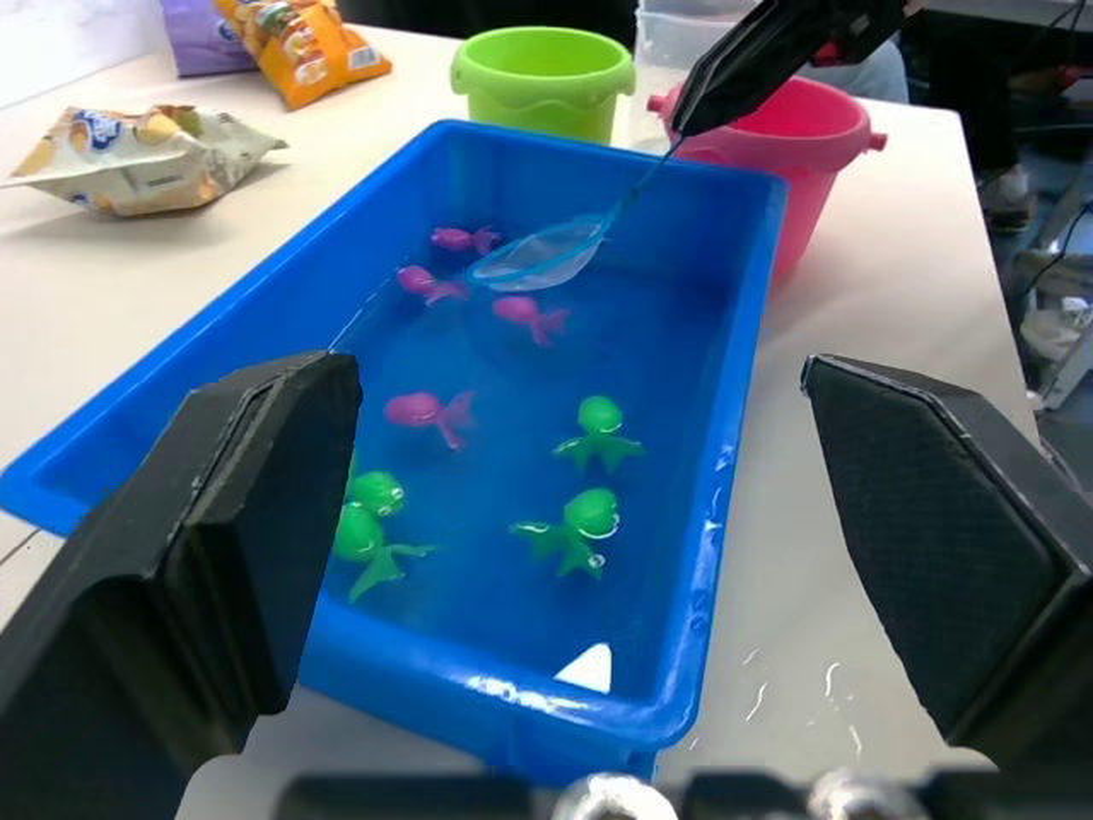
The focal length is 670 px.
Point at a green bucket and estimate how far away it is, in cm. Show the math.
Position in the image: (552, 81)
Opposite edges: (452, 62), (626, 93)
Size in pixels = sqrt((626 - 452)**2 + (93 - 62)**2) = 177 px
Actual size ~ 10.2 cm
Distance from the camera = focal length * actual size / size in pixels = 670 * 10.2 / 177 = 38.6 cm
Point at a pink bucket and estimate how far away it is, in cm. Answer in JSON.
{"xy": [810, 154], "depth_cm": 29.5}
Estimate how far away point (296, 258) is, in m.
0.269
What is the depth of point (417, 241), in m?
0.370
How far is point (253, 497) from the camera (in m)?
0.061
